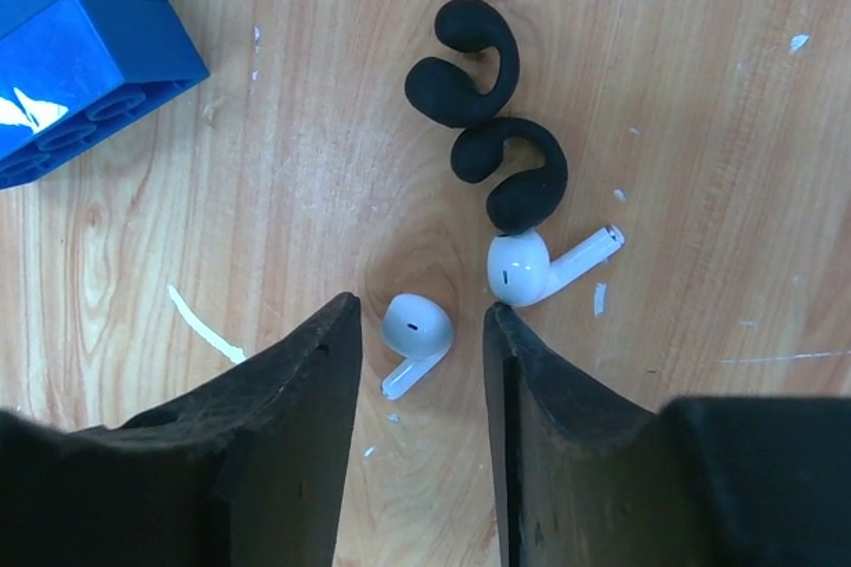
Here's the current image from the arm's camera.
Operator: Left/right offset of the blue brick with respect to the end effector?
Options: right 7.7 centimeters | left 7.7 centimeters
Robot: left 7.7 centimeters
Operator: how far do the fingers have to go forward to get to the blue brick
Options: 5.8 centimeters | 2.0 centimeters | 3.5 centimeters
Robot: 2.0 centimeters
